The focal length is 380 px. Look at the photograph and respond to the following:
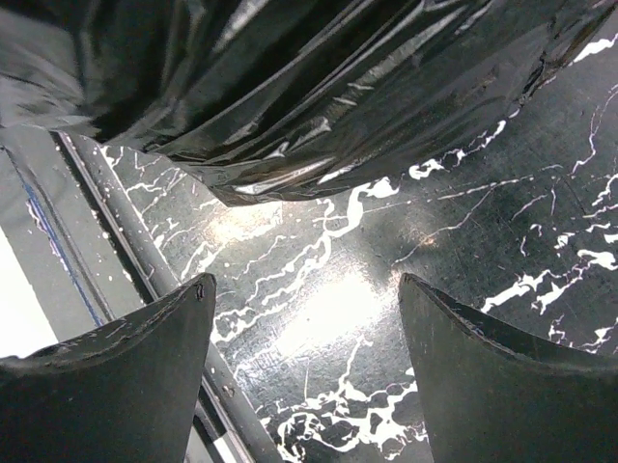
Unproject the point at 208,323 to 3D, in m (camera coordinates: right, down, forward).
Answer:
(-0.038, 0.032, 0.136)

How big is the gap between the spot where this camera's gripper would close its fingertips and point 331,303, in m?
0.16

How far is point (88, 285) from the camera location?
384 mm

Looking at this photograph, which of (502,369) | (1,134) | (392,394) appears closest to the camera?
(502,369)

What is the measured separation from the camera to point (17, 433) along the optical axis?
0.174 feet

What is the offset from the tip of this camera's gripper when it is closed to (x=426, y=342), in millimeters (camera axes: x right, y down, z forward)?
(36, 13, -34)

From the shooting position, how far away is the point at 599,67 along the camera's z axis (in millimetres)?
243

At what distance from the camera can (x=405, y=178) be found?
0.930ft

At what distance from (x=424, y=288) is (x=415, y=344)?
0.066 feet

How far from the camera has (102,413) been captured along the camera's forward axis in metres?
0.07

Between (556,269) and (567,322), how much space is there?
0.118 feet

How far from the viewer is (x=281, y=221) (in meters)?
0.32

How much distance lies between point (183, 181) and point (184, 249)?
62 millimetres

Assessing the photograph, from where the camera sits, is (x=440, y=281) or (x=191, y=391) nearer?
(x=191, y=391)

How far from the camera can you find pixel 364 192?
0.29 metres

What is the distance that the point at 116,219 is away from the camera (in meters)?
0.38

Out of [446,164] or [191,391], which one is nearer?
[191,391]

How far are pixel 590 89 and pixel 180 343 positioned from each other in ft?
0.94

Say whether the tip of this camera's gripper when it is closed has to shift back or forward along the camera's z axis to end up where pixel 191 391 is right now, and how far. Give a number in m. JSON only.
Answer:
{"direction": "back", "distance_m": 0.030}

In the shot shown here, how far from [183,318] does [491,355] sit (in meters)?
0.08

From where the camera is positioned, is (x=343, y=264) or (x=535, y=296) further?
(x=343, y=264)

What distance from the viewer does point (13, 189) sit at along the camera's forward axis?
1.362 ft

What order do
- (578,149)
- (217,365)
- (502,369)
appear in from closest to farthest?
(502,369), (578,149), (217,365)

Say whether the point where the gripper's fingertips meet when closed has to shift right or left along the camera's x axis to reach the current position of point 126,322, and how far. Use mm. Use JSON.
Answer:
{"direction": "left", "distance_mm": 45}

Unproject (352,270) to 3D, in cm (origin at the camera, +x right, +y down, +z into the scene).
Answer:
(3.1, 2.7, 29.7)

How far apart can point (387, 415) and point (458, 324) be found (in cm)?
23.0

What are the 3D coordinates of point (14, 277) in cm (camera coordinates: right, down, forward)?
(-33.6, 4.7, 42.1)
